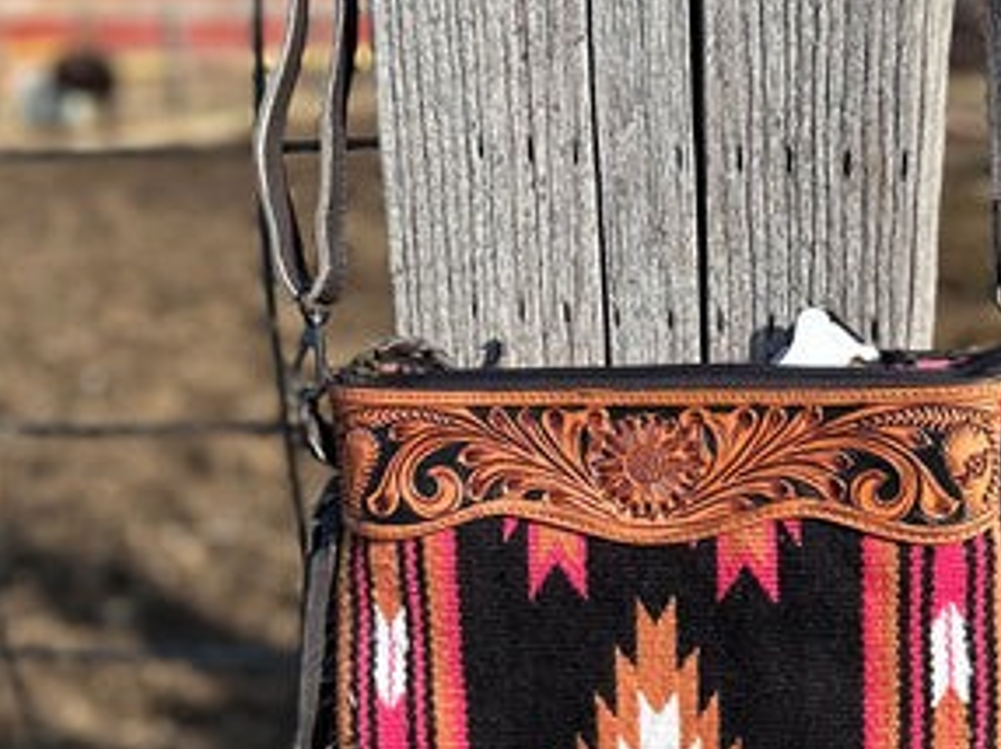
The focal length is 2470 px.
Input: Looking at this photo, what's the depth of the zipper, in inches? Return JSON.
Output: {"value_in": 32.9}
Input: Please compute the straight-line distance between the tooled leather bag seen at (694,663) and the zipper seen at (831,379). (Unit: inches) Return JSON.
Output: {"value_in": 4.6}
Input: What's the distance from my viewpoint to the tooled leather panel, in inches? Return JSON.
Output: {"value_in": 33.6}
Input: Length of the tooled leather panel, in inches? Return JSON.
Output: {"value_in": 9.0}
